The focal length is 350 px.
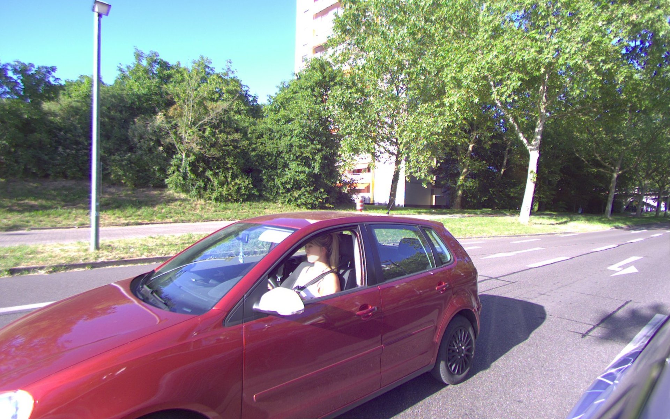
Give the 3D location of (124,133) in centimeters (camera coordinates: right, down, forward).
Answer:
(-1191, -399, 2001)

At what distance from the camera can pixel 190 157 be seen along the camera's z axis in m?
19.1

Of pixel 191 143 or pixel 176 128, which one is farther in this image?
pixel 176 128

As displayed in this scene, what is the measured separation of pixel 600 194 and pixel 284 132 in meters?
55.9

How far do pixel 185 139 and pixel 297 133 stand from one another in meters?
6.91

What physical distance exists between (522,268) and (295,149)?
16.2m

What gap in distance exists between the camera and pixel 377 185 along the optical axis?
48159 millimetres

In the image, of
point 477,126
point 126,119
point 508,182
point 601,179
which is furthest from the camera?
point 601,179

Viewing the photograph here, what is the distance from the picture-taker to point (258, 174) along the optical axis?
22515mm

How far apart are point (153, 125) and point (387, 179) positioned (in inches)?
1272

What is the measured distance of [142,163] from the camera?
19.1 meters

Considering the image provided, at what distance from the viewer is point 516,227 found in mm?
19690

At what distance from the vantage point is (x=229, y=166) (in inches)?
834

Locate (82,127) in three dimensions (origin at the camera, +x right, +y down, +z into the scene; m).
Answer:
(-13.47, -4.06, 18.78)

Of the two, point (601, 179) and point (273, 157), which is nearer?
point (273, 157)

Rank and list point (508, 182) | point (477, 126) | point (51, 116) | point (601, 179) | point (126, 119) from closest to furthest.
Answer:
1. point (51, 116)
2. point (126, 119)
3. point (477, 126)
4. point (508, 182)
5. point (601, 179)

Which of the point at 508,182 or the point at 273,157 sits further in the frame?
the point at 508,182

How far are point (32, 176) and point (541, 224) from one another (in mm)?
28443

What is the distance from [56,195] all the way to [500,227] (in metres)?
22.4

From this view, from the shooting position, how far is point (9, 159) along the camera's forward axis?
1673 cm

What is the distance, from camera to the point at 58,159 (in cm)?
1746

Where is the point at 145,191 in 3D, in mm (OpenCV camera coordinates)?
(-9947, -723, 18600)

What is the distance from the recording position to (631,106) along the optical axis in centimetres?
2161
